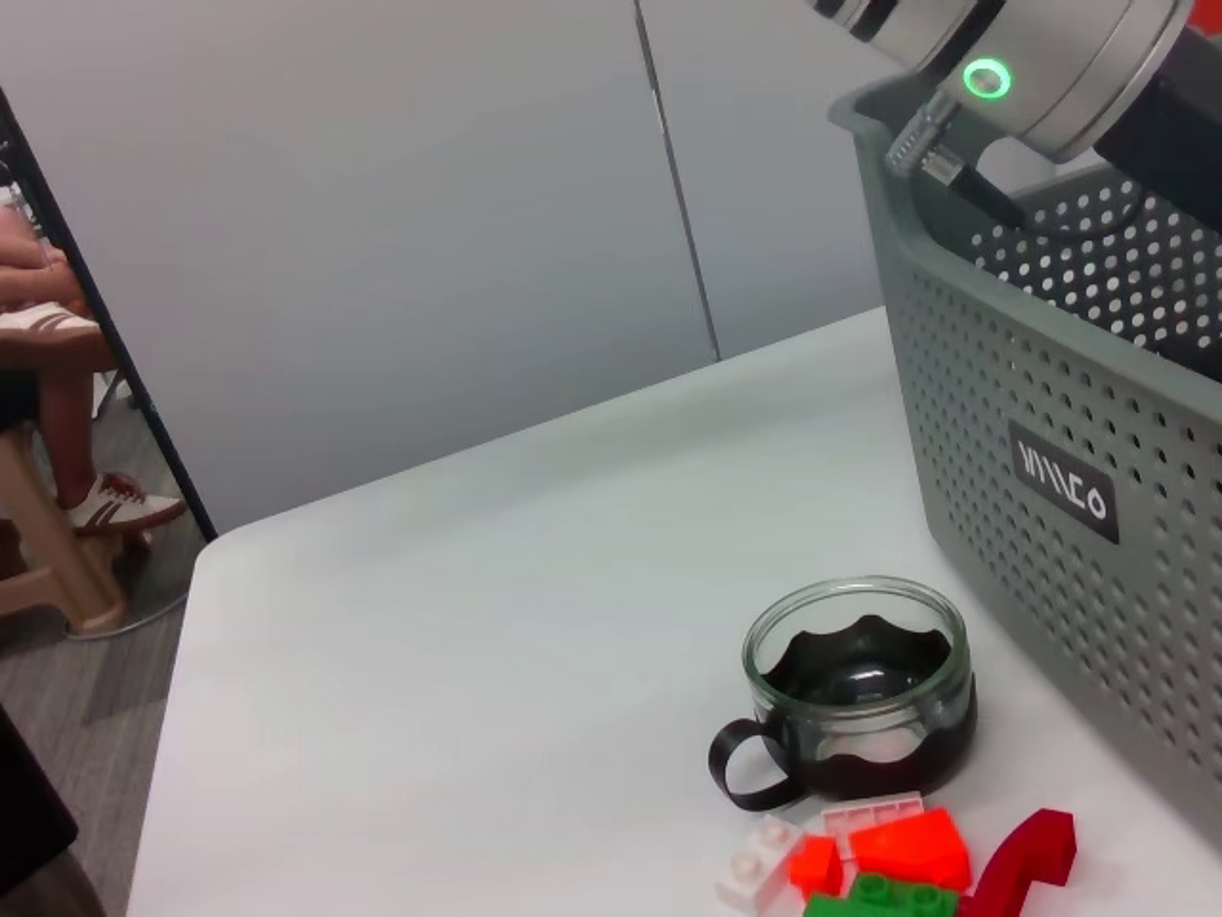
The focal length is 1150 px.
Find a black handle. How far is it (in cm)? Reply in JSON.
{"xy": [739, 730], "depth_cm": 38.1}
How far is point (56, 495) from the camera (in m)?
2.330
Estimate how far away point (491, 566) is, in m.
0.598
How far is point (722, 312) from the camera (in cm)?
82.9
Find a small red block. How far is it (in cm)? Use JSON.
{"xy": [816, 870], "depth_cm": 35.7}
